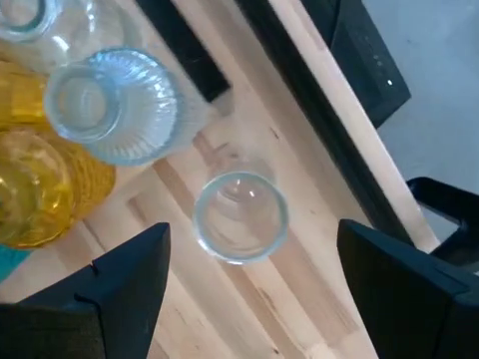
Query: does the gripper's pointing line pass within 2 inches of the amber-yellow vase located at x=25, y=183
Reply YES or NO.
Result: NO.
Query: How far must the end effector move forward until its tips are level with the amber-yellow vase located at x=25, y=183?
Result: 0.054 meters in the pointing direction.
